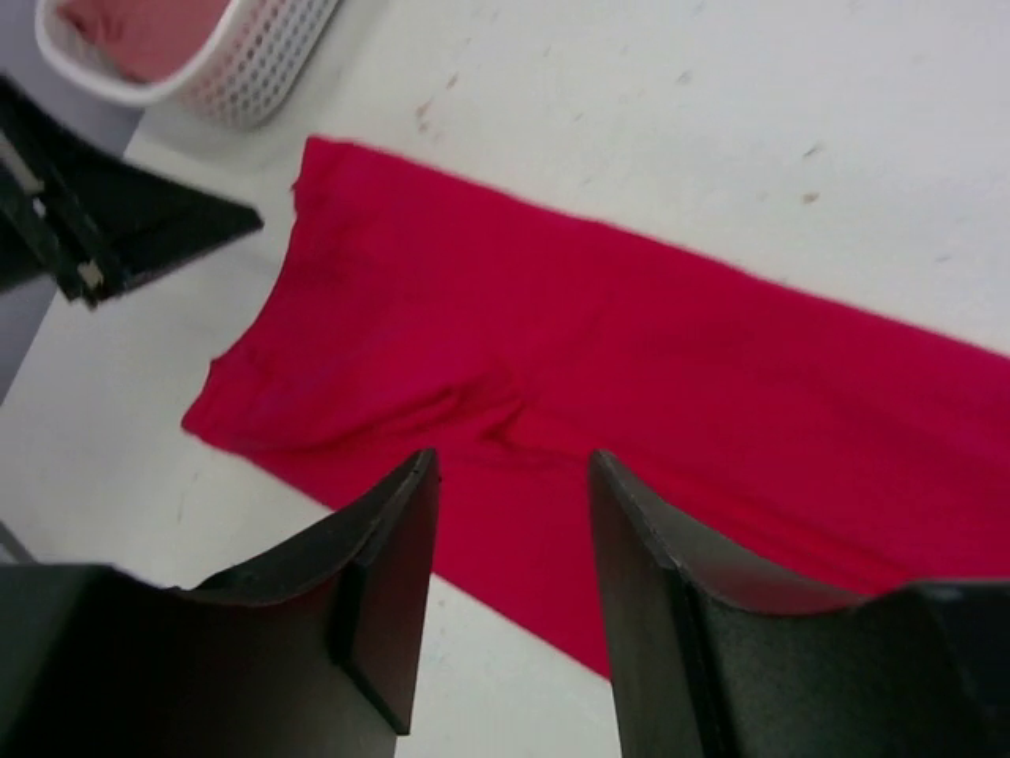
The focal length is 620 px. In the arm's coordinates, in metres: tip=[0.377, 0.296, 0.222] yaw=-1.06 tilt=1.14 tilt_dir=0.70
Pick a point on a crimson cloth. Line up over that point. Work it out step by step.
Crimson cloth: at (485, 327)
Where the gripper would land: (659, 501)
Error right in the picture ≈ -0.101 m
Error up in the picture ≈ 0.108 m
Picture right, in the arm's axes = (cos(yaw), sin(yaw)) = (cos(-1.06), sin(-1.06)) = (0.489, -0.872)
Picture up, in the arm's axes = (-sin(yaw), cos(yaw)) = (0.872, 0.489)
Move = error right × picture right + error up × picture up = -0.101 × (0.489, -0.872) + 0.108 × (0.872, 0.489) = (0.045, 0.141) m
Target = tip + move = (0.377, 0.296) + (0.045, 0.141) = (0.422, 0.437) m
Distance to move = √(0.045² + 0.141²) = 0.148 m
Lined up to begin with (within 0.02 m)? 0.148 ≥ 0.02, so no
